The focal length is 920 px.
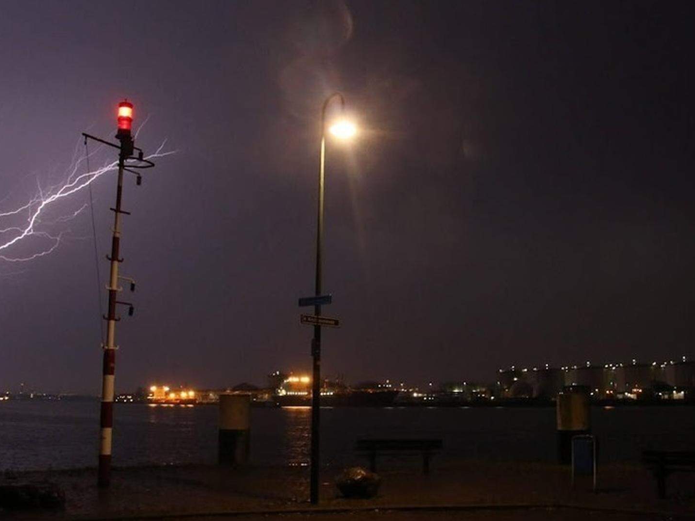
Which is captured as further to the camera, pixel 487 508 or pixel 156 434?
pixel 156 434

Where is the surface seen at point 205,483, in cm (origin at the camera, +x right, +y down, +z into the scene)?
(-294, 461, 1913)

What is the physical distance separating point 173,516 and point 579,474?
9321 millimetres

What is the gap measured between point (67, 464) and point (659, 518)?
2888 cm

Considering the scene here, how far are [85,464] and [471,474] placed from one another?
22306mm

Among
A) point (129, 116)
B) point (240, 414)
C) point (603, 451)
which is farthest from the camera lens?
point (603, 451)

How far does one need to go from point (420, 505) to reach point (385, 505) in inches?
22.8

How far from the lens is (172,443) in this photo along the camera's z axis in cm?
5775

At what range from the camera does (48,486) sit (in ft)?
49.3

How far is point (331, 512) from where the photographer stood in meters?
15.0

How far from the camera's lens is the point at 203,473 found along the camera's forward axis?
21397 mm

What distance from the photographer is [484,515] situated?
14.6 metres

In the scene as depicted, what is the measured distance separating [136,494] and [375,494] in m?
4.38

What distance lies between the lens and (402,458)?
32.8 meters

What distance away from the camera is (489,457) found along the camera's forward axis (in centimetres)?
3870

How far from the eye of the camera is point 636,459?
124 feet

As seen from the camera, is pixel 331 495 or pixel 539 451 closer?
pixel 331 495

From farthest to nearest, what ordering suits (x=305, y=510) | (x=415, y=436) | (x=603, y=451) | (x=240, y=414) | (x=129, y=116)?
(x=415, y=436) > (x=603, y=451) > (x=240, y=414) > (x=129, y=116) > (x=305, y=510)

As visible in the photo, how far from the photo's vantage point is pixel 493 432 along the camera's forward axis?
7728 cm

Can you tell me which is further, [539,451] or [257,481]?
[539,451]

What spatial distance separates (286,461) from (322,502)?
21441 millimetres

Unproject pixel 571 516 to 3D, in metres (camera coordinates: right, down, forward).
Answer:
(3.55, 4.07, 14.69)

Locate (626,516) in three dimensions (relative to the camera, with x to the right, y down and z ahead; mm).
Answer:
(4397, 4048, 14590)
